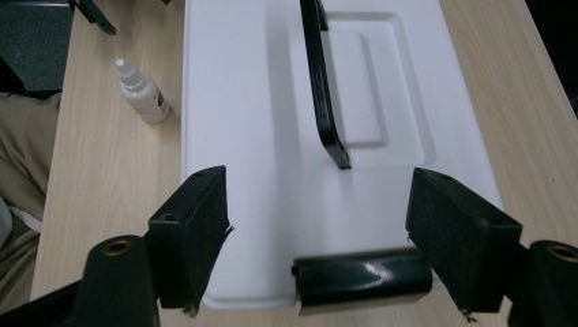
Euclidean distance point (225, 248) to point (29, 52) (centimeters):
134
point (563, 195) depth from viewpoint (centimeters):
34
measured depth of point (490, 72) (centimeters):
38
